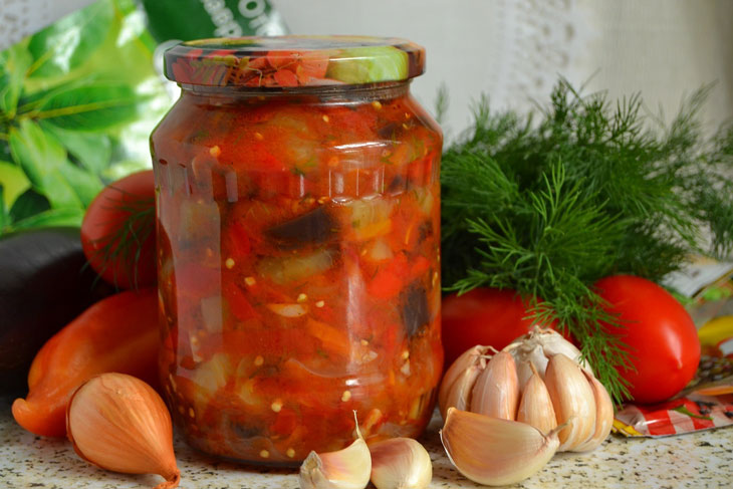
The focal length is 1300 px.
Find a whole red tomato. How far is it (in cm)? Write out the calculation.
Location: (652, 336)
Edge pixels: (626, 275), (675, 394)
Span in pixels = √((675 − 626)² + (394 − 275)²) = 129 px
Real span ≈ 4.7 cm
Distance from the camera = focal length × real span ÷ span in pixels = 1300 × 4.7 ÷ 129 = 47.4 cm
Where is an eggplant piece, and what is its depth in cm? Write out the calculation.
Location: (304, 230)
Edge pixels: (270, 239), (335, 222)
Span in pixels = √((335 − 270)² + (239 − 222)²) = 67 px
Real span ≈ 2.1 cm
Distance from the camera = focal length × real span ÷ span in pixels = 1300 × 2.1 ÷ 67 = 40.7 cm
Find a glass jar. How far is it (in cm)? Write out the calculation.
Location: (298, 244)
Edge pixels: (295, 36), (298, 461)
Span in pixels = √((298 − 295)² + (461 − 36)²) = 425 px
Real span ≈ 13.6 cm
Distance from the camera = focal length × real span ÷ span in pixels = 1300 × 13.6 ÷ 425 = 41.6 cm
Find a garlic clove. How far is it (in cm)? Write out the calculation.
Location: (570, 401)
Edge pixels: (559, 353), (580, 444)
Span in pixels = √((580 − 559)² + (444 − 353)²) = 93 px
Real span ≈ 3.1 cm
Distance from the camera = focal length × real span ÷ span in pixels = 1300 × 3.1 ÷ 93 = 43.3 cm
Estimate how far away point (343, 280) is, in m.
0.412
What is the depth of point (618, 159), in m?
0.495
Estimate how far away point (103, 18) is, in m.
0.604
